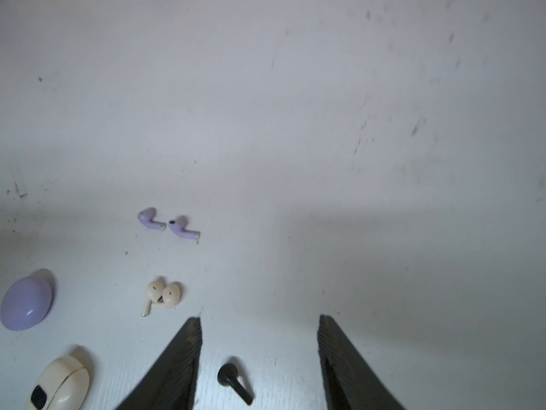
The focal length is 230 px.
Moving the round lavender case at [27, 298] the least distance sideways to touch a side border, which border, left or right, would it touch? Answer: left
Tapping the round lavender case at [27, 298] on its left edge sends it which way, away from the centre or toward the centre of the image? Answer: toward the centre
